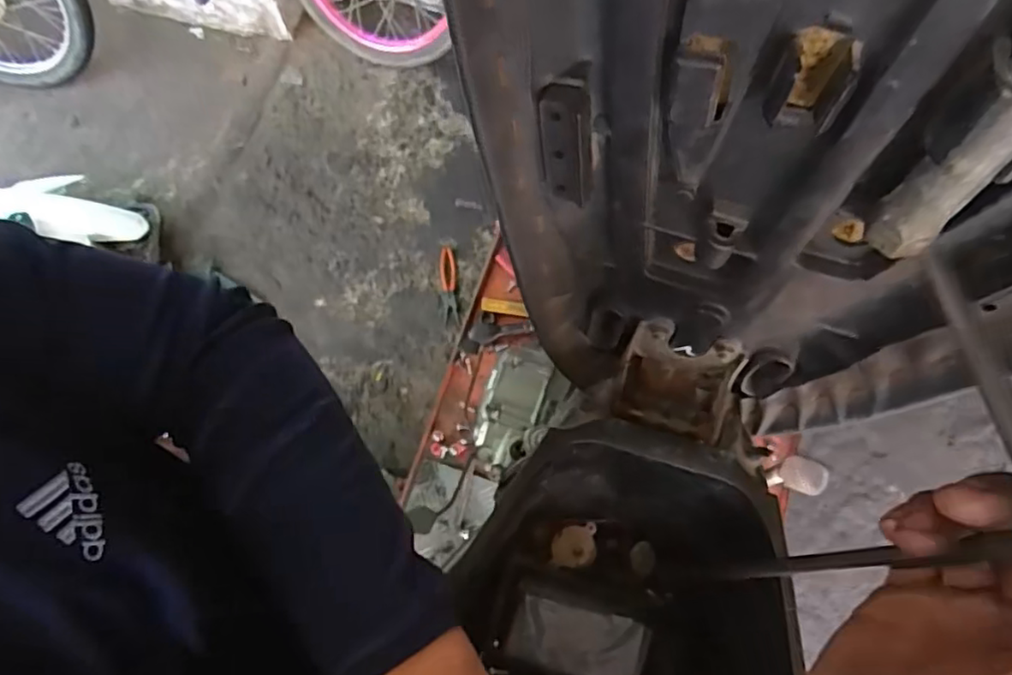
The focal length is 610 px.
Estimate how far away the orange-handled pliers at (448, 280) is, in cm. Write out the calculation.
Edge pixels: (447, 244), (451, 325)
Real span across the view: about 21.0 cm
Span in pixels = sqrt((451 - 447)^2 + (325 - 244)^2) = 81 px
Depth = focal length * real span / span in pixels = 610 * 21.0 / 81 = 158.1 cm
